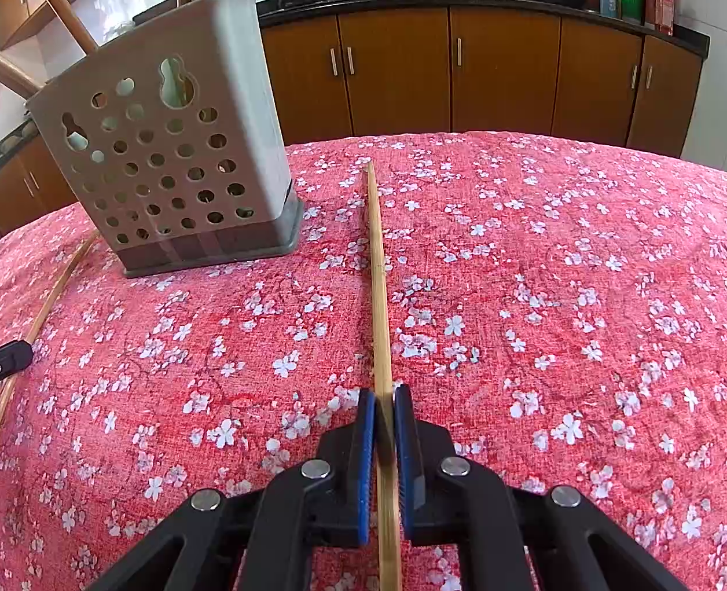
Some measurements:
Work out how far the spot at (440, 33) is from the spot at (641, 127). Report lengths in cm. Around 93 centimeters, point to point.
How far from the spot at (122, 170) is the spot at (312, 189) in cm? Roughly 13 centimeters.
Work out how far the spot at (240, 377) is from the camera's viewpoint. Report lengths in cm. 14 centimeters or so.
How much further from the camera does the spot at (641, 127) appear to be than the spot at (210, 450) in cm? By about 93 centimeters.
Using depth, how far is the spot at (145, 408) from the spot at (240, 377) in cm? Somewhere around 5 centimeters.
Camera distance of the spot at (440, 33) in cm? It's 96 centimeters away.
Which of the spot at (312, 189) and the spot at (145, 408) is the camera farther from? Probably the spot at (312, 189).
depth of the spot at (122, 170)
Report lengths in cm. Somewhere near 15 centimeters.
